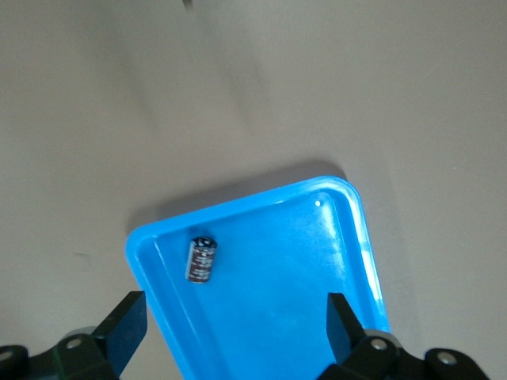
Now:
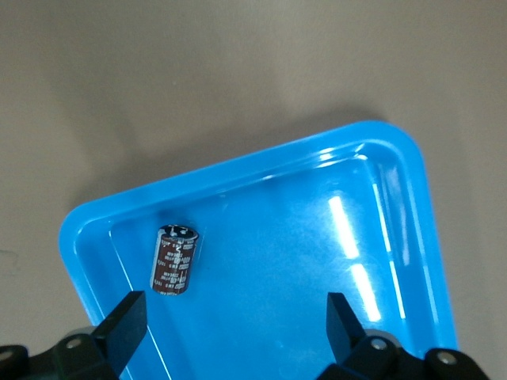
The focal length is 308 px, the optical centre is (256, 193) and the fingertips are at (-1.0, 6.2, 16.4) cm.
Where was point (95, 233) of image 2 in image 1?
[148, 244]
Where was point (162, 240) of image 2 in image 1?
[193, 248]
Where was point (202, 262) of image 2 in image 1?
[219, 261]
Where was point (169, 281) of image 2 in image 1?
[199, 274]
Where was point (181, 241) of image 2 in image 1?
[206, 249]
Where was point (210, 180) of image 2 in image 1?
[225, 213]
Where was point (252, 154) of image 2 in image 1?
[251, 197]
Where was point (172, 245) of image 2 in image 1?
[200, 252]
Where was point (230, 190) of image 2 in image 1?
[237, 215]
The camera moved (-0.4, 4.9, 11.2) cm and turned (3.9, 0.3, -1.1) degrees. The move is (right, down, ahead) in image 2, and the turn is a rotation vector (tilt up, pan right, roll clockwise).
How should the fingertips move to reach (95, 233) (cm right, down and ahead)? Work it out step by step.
In image 1: (148, 244)
Lens distortion: small
With the camera's turn undone = (148, 244) rotated by (-3.9, -0.3, 1.1) degrees = (144, 264)
Disparity in x = 144 − 95 = 49 px
Pixels from centre = 144 − 256 = -112 px
Depth = (focal length × move right − pixels from centre × move ahead) / disparity = (308 × (-0.4) − (-112) × 11.2) / 49 = (-123.2 − (-1254.4)) / 49 = 1131.2 / 49 = 23.1 cm
Right of the camera = (x − centre x) × depth / focal length = (95 − 256) × 23.1 / 308 = -12.1 cm
Down from the camera = (y − centre y) × depth / focal length = (233 − 193) × 23.1 / 308 = 3.0 cm
Offset = (right, down, depth) − fingertips = (-12.1, 3.0, 23.1) − (-1.0, 6.2, 16.4) = (-11.1, -3.2, 6.7) cm
Would closing now pinch that exact spot? no
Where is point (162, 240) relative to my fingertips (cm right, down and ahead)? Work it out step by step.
In image 1: (193, 248)
Lens distortion: small
With the camera's turn undone = (193, 248) rotated by (-3.9, -0.3, 1.1) degrees = (189, 269)
Disparity in y = 269 − 240 = 29 px
Pixels from centre = 269 − 193 = 76 px
Depth = (focal length × move down − pixels from centre × move ahead) / disparity = (308 × 4.9 − 76 × 11.2) / 29 = (1509.2 − 851.2) / 29 = 658 / 29 = 22.7 cm
Right of the camera = (x − centre x) × depth / focal length = (162 − 256) × 22.7 / 308 = -6.9 cm
Down from the camera = (y − centre y) × depth / focal length = (240 − 193) × 22.7 / 308 = 3.5 cm
Offset = (right, down, depth) − fingertips = (-6.9, 3.5, 22.7) − (-1.0, 6.2, 16.4) = (-5.9, -2.7, 6.3) cm
Would closing now pinch that exact spot? no
